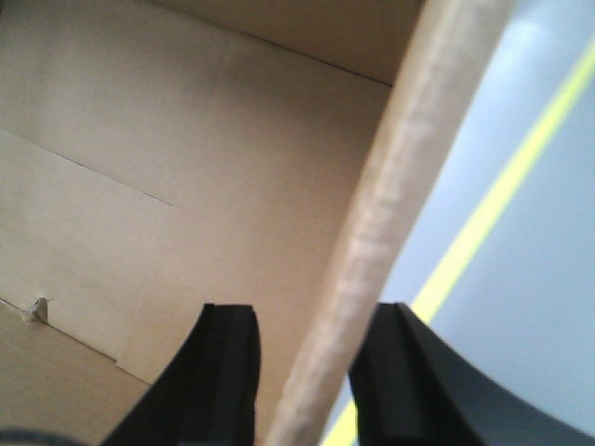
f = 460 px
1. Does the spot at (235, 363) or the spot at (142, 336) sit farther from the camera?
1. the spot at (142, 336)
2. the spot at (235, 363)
1
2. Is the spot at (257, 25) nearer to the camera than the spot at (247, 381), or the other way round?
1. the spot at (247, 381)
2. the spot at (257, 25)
1
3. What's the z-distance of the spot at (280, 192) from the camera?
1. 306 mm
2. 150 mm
1
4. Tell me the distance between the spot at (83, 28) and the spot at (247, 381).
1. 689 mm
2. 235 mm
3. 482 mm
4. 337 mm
4
